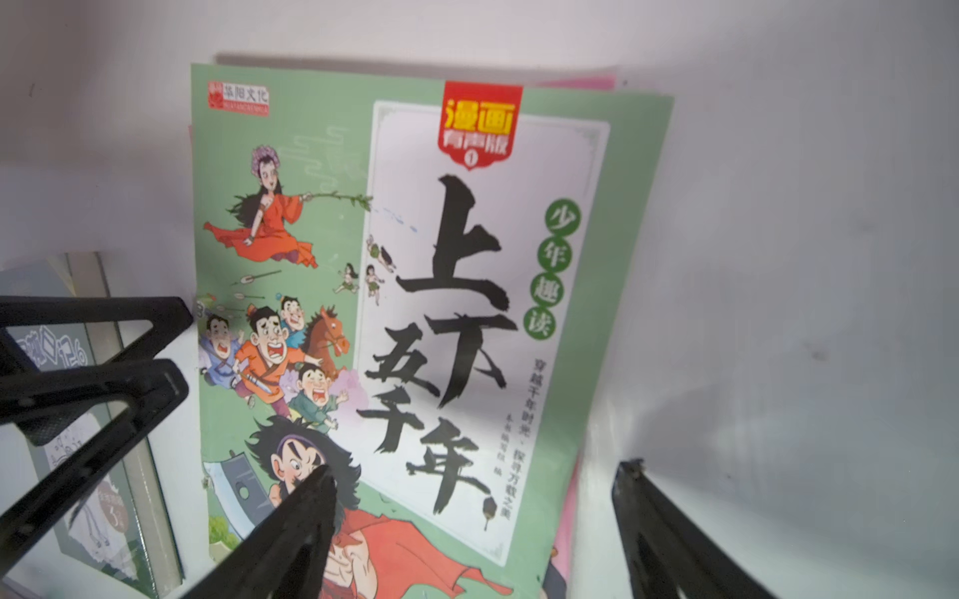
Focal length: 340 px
> How much does the wrist need to advance for the fingertips to be even with the green cartoon book near (417, 223)? Answer in cm. Digits only.
4.5
> how much to nudge the hand left or right for the green cartoon book near (417, 223)
Answer in cm.
left 1.8
